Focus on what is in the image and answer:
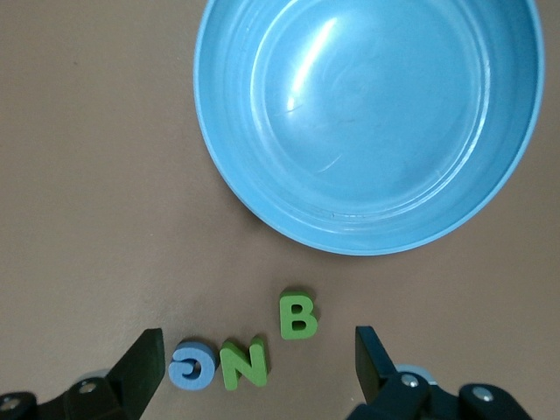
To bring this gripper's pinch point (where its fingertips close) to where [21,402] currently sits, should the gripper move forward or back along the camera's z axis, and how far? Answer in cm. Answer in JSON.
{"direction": "back", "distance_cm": 6.6}

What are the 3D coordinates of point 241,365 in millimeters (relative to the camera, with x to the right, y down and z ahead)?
(-27, 105, 230)

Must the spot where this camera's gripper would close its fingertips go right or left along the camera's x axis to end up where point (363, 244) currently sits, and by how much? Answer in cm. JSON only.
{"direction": "right", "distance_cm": 6.0}

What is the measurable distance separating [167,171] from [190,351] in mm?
122

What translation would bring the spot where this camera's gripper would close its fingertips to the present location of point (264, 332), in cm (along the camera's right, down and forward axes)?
(-0.1, 2.5, 7.3)

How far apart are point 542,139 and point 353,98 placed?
130mm

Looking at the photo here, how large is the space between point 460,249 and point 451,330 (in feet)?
0.19

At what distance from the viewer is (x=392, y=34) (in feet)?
0.68

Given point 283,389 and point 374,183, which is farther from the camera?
point 283,389

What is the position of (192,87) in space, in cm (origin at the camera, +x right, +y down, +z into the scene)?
(-5.7, -7.8, 21.3)

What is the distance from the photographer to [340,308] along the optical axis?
0.771 ft

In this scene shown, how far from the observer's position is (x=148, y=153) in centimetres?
21.7

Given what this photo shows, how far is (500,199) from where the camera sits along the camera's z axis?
227 millimetres

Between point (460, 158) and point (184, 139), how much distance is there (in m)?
0.18

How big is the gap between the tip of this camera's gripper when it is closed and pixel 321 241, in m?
0.07

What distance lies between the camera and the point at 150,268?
8.96 inches

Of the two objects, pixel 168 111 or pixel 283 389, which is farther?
pixel 283 389

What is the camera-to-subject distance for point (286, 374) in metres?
0.24

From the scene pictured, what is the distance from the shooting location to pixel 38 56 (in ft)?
0.68

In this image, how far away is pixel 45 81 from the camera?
0.21 m

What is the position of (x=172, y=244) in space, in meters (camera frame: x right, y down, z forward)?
(-0.073, 0.022, 0.226)

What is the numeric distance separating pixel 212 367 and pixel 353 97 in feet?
0.66

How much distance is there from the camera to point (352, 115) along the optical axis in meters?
0.21

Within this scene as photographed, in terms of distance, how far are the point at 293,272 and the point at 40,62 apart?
0.21m
